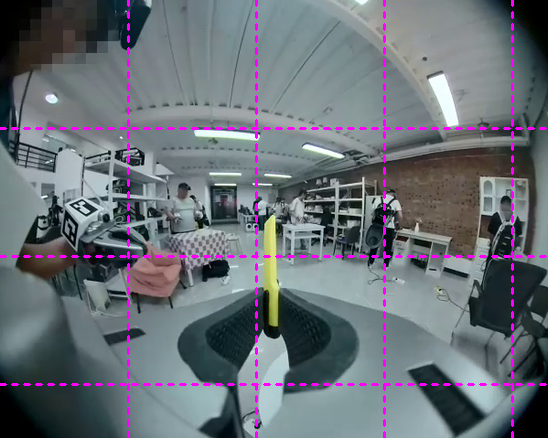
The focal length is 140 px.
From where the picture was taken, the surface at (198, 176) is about 6.77 metres away.
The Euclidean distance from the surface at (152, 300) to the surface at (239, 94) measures 3.76 metres.
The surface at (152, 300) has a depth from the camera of 1.54 metres.
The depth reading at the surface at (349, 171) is 5.05 metres.
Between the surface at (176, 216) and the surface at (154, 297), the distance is 1.54 metres.
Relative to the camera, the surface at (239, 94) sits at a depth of 1.93 metres.
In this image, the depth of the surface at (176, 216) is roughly 2.38 metres.
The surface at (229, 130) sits 2.52 metres from the camera.
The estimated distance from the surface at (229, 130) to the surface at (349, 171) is 4.73 metres.
